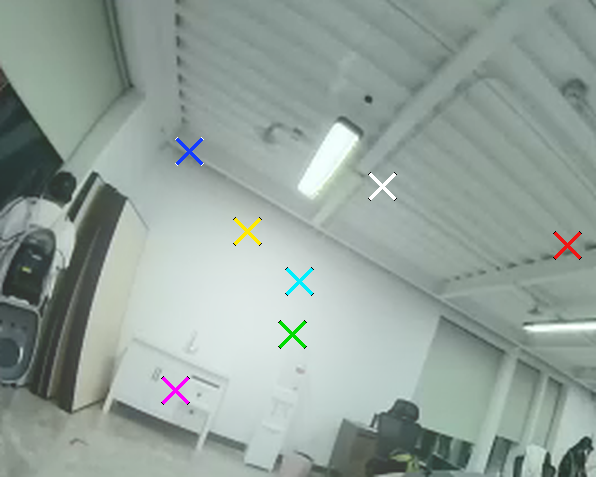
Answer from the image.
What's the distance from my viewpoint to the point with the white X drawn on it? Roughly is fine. around 3.3 meters
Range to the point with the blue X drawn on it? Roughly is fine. around 4.2 meters
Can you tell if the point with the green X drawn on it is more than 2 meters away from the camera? yes
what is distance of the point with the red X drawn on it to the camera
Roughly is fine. around 2.4 meters
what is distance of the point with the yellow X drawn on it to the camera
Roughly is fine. around 4.3 meters
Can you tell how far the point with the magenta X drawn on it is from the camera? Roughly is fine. around 3.2 meters
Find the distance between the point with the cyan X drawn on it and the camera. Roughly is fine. around 4.3 meters
